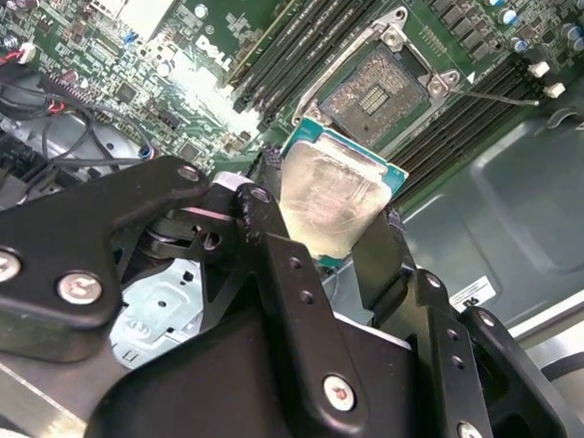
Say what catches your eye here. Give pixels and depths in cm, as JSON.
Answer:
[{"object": "cpu", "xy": [331, 197], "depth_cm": 14.6}, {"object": "locking levers", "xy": [496, 96], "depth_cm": 26.8}]

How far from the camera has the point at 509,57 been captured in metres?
0.26

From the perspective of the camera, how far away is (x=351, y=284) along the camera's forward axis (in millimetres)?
334

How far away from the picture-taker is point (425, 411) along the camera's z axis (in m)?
0.07

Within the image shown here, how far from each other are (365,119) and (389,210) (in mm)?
146

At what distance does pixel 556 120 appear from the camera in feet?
0.85

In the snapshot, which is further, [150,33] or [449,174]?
[449,174]

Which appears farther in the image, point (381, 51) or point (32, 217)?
point (381, 51)

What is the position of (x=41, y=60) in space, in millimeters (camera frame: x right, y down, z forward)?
(-168, -107, 268)

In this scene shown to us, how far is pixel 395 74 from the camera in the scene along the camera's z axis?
263 mm

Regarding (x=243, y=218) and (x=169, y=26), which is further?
(x=169, y=26)

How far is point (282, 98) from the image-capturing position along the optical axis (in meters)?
0.27

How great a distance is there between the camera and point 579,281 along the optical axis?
181mm

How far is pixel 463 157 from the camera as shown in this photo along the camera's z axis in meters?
0.30

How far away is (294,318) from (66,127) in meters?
0.30

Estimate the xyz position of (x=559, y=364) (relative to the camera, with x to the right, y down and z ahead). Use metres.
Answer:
(0.223, 0.122, 0.321)

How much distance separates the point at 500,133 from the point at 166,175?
26.8 centimetres

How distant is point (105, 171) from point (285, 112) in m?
0.16
